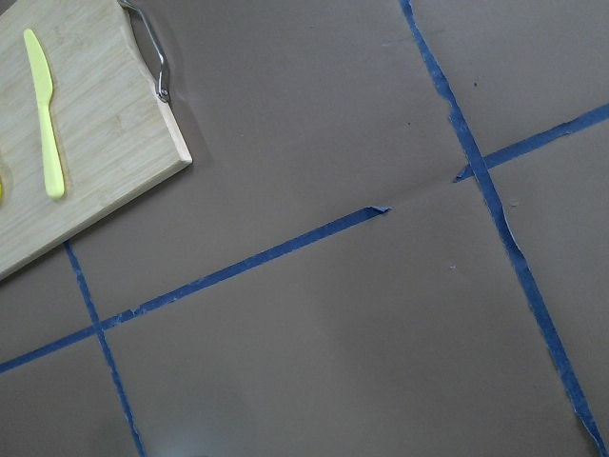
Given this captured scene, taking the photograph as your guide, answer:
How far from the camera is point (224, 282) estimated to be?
40.6 centimetres

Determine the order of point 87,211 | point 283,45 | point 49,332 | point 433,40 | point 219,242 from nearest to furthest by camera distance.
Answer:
1. point 433,40
2. point 283,45
3. point 219,242
4. point 87,211
5. point 49,332

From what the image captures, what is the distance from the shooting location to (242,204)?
397mm

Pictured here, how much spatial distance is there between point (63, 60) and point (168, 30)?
0.117m

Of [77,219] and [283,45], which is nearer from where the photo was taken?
[283,45]

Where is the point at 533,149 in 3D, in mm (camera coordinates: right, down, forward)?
(166, -57, 321)

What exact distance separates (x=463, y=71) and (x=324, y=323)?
0.754 feet

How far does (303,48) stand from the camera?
373mm

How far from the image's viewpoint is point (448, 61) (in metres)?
0.337

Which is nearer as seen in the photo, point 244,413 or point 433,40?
point 433,40

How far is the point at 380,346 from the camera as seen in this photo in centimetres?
36.3

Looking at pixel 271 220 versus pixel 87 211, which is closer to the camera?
pixel 271 220

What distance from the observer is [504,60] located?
0.324 metres

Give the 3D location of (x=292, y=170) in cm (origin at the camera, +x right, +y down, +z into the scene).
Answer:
(-1.1, -4.9, 38.0)

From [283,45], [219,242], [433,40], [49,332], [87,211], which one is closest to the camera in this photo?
[433,40]

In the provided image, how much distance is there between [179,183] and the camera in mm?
416

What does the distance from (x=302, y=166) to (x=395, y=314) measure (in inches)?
5.76

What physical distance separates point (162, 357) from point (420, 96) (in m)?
0.337

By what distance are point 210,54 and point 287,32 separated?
7.6cm

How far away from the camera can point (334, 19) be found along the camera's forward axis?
0.363 metres

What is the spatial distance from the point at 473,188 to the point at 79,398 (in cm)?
44.5

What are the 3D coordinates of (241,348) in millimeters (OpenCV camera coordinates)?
(-59, 112, 403)

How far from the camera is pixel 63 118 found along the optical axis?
0.438m
